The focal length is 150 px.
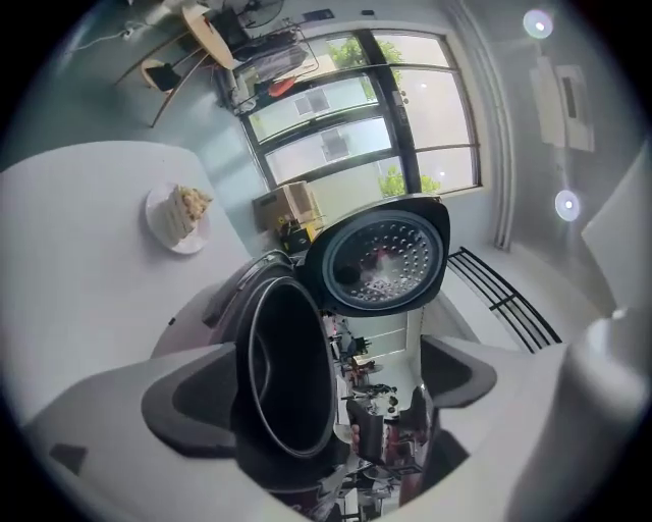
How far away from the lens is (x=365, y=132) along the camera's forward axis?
2105 mm

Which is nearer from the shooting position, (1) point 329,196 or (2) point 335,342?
(1) point 329,196

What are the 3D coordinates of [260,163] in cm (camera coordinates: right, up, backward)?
(-120.9, 177.0, -227.9)

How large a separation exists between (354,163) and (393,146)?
80.5cm

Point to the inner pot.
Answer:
(274,377)

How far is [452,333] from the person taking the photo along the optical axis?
7.609 ft

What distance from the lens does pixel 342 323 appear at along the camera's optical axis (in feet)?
10.858

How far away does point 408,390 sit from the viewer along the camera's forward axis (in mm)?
4008

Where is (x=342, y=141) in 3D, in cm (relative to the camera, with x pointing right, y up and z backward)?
(22.8, 209.4, -219.3)

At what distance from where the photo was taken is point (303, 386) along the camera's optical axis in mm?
240

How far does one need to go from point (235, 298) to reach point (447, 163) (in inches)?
151.38

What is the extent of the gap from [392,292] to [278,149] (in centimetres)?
296.9

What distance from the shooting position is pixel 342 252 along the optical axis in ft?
0.864

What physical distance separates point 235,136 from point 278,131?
2.376 ft

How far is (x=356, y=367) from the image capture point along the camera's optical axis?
4663mm

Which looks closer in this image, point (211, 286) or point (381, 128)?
point (211, 286)

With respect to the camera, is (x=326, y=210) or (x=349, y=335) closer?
(x=326, y=210)

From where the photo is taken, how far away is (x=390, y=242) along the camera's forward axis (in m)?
0.249
